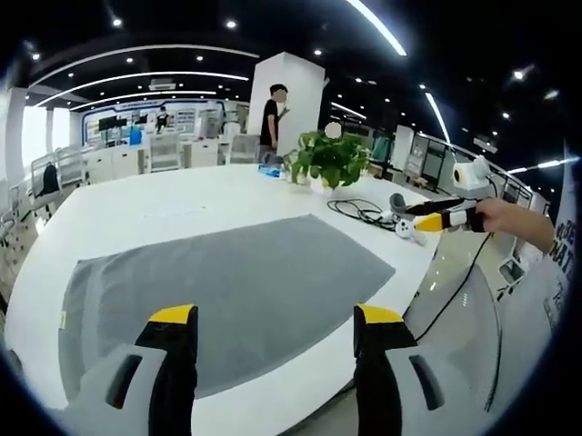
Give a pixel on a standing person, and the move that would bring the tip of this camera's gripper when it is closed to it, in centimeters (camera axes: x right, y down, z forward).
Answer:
[270,123], offset (-16.9, -136.8, 224.2)

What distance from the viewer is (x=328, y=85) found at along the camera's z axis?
3.47m

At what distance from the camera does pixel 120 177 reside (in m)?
1.86

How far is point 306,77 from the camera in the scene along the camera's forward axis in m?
3.02

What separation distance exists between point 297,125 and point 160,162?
2.50m

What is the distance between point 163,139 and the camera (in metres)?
2.14

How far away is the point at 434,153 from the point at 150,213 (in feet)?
24.08

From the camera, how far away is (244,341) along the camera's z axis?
22.5 cm

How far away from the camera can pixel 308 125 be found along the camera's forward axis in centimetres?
347.9

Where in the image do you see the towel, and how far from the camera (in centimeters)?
(227,286), 31.4 centimeters

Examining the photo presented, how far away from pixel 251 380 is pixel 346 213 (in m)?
0.65

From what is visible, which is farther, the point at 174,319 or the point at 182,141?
the point at 182,141

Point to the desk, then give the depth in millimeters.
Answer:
[164,204], 570 millimeters

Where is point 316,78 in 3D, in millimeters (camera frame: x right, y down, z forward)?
(695, -2928, 3133)

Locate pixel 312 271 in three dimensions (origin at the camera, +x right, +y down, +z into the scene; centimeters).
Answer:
(6.0, 10.5, 38.8)

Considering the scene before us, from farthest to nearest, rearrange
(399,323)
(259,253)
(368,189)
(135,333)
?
(368,189) > (259,253) > (135,333) > (399,323)

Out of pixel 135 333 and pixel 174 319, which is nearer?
pixel 174 319

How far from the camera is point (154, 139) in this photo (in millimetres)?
2055

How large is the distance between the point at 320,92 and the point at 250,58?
6.333 feet

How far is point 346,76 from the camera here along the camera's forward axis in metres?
3.39
